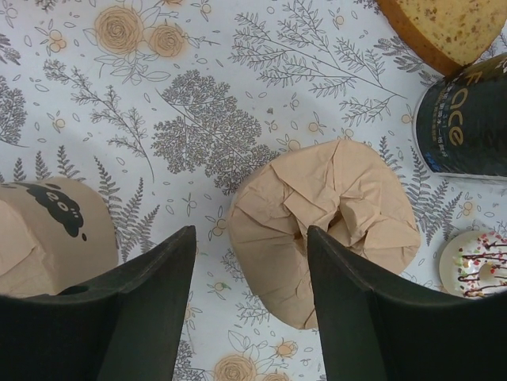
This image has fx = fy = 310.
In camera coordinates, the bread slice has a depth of 10.2 in.
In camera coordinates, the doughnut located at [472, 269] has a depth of 10.7 in.
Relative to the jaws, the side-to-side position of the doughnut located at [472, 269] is 7.7 in right.
